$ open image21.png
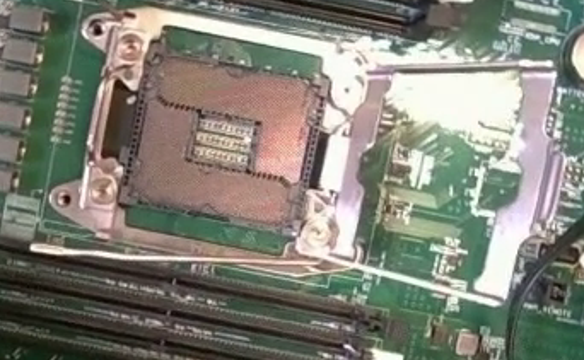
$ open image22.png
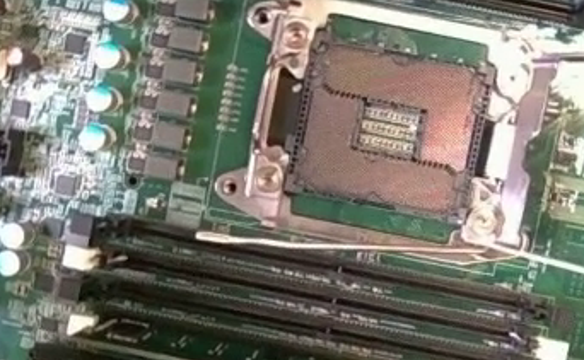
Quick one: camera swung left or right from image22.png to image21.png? right
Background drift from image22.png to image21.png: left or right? left
